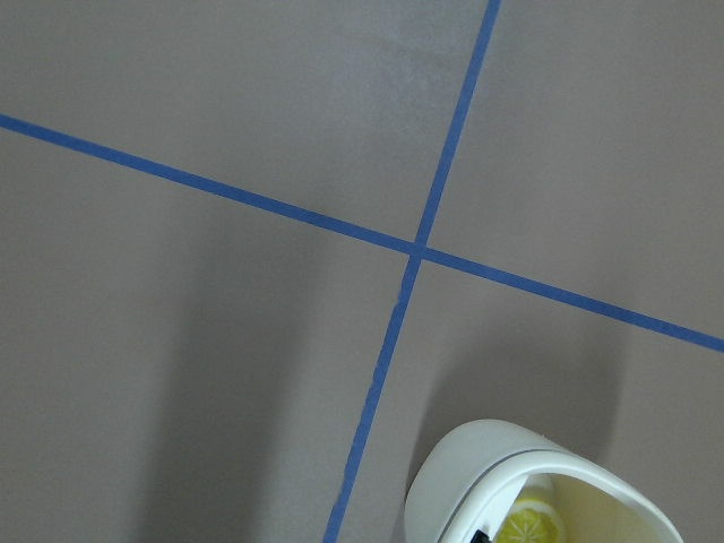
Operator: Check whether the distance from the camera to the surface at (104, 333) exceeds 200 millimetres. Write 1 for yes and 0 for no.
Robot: 1
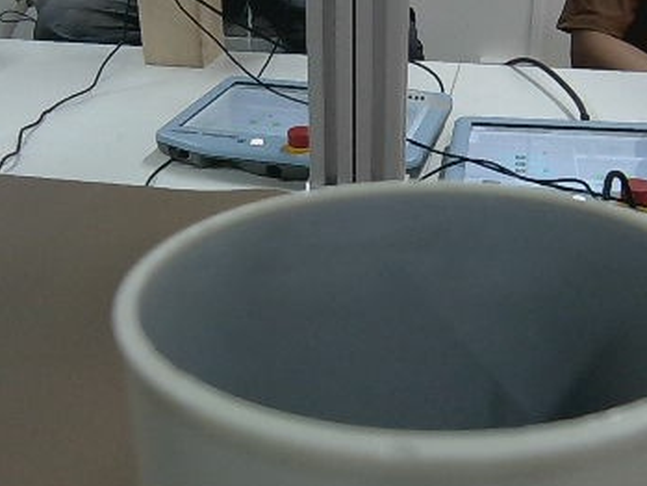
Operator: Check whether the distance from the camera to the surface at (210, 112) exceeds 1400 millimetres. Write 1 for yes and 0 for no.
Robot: 0
